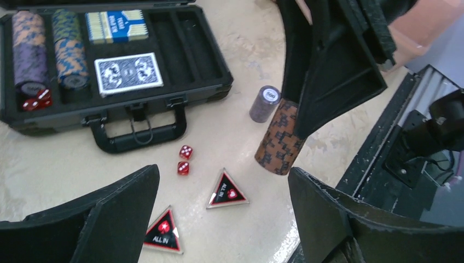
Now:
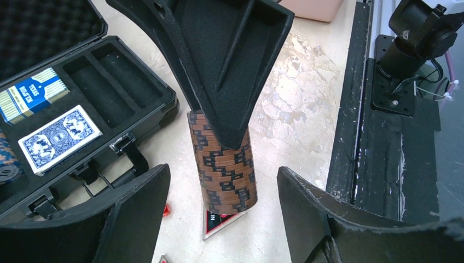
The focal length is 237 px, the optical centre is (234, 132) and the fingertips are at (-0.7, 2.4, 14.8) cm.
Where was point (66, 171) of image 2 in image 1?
[124, 102]
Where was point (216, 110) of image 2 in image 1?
[307, 112]
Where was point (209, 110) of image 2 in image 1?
[303, 110]
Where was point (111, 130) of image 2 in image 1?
[171, 86]
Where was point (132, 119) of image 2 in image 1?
[191, 85]
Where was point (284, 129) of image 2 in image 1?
[305, 151]
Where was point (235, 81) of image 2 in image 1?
[328, 102]
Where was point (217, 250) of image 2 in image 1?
[213, 222]
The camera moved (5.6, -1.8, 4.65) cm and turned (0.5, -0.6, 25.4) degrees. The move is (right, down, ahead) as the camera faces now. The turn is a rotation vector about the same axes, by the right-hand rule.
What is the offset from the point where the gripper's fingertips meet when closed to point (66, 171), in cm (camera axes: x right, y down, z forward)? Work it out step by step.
In image 1: (124, 102)
Lens distortion: small
With the camera's turn undone = (124, 102) rotated by (-0.5, 0.6, -25.4) degrees = (125, 153)
Shift in x = 125 - 66 = 59 px
Pixels from centre = 125 - 234 = -109 px
Depth = (focal length · move right - pixels from centre · move ahead) / shift = (237 · 5.6 - (-109) · 4.65) / 59 = (1327.2 - (-506.85)) / 59 = 1834.05 / 59 = 31.1 cm
Right of the camera ≈ -22.4 cm
Down from the camera ≈ 5.1 cm
From the fingertips = (right, down, depth) - fingertips = (-22.4, 5.1, 31.1) - (-0.7, 2.4, 14.8) = (-21.7, 2.7, 16.3) cm
Between the fingers? no
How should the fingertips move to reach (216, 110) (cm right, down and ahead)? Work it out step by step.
In image 1: (307, 112)
Lens distortion: small
With the camera's turn undone = (307, 112) rotated by (-0.5, 0.6, -25.4) degrees = (294, 84)
Shift in x = 294 - 216 = 78 px
Pixels from centre = 294 - 234 = 60 px
Depth = (focal length · move right - pixels from centre · move ahead) / shift = (237 · 5.6 - 60 · 4.65) / 78 = (1327.2 - 279) / 78 = 1048.2 / 78 = 13.4 cm
Right of the camera = (x - centre x) · depth / focal length = (216 - 234) · 13.4 / 237 = -1.0 cm
Down from the camera = (y - centre y) · depth / focal length = (110 - 132) · 13.4 / 237 = -1.2 cm
From the fingertips = (right, down, depth) - fingertips = (-1.0, -1.2, 13.4) - (-0.7, 2.4, 14.8) = (-0.3, -3.6, -1.4) cm
Between the fingers? no
